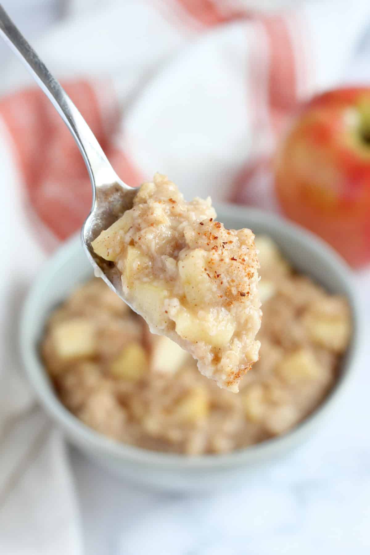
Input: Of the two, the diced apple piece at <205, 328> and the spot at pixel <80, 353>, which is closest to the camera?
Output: Going with the diced apple piece at <205, 328>.
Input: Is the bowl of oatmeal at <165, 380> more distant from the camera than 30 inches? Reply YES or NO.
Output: NO
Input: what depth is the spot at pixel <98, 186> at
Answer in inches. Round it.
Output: About 13 inches.
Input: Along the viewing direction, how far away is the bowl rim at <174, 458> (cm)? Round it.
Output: It's about 38 centimetres away.
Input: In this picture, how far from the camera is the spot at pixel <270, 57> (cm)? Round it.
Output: The camera is 52 centimetres from the spot at pixel <270, 57>.
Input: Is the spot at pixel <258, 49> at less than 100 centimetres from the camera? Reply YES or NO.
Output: YES
